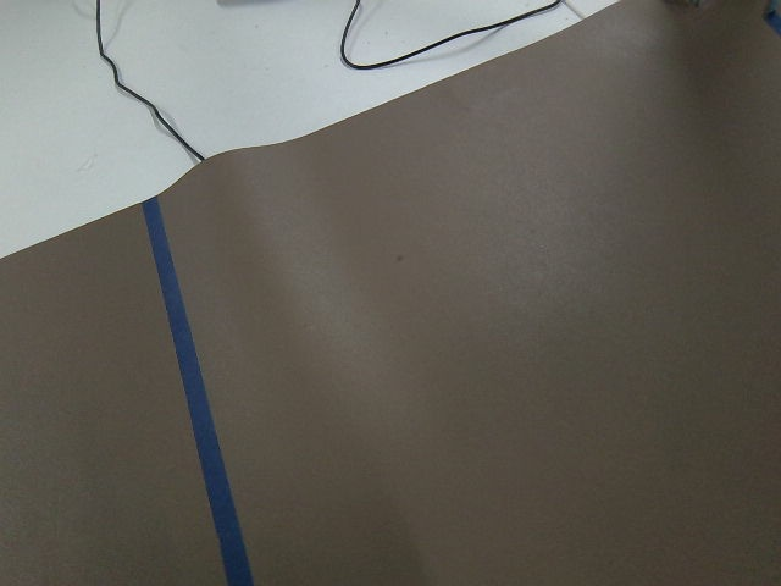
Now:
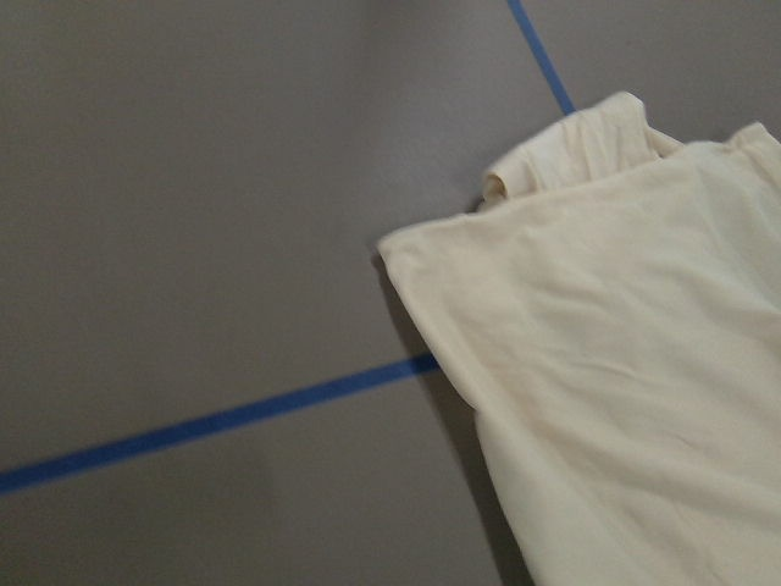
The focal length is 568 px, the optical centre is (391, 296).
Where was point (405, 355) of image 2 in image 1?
out of view
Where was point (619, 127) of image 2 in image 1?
out of view
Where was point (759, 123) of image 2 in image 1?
out of view
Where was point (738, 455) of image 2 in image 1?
out of view
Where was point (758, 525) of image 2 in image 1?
out of view
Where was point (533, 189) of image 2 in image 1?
out of view
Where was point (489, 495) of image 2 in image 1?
out of view
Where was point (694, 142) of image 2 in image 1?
out of view
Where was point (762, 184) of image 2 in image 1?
out of view
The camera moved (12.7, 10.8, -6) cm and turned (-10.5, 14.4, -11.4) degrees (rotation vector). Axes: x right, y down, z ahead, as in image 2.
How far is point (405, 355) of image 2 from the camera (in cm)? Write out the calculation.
In image 1: out of view, so can't triangulate
Estimated depth ~ 29.8 cm
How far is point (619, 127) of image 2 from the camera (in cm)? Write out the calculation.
In image 1: out of view, so can't triangulate
Estimated depth ~ 37.9 cm
